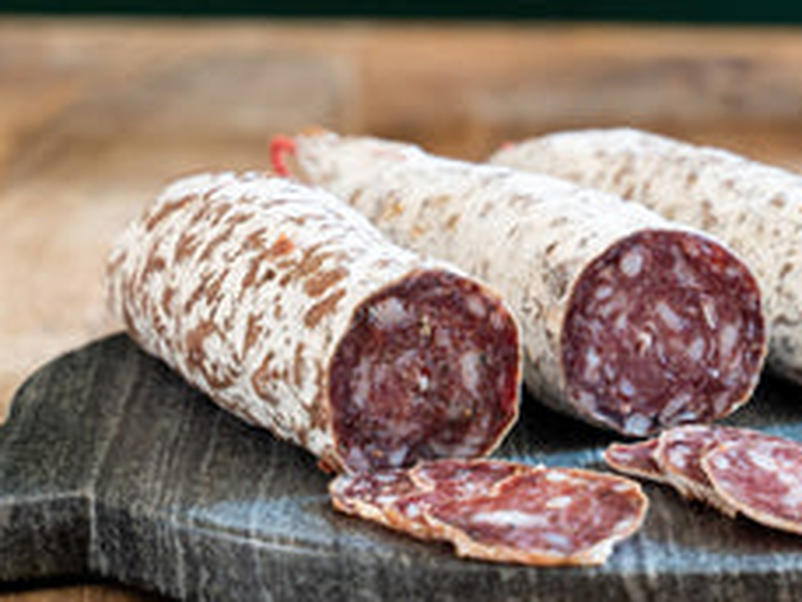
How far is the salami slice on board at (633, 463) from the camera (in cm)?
79.5
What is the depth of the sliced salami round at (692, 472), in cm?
77.7
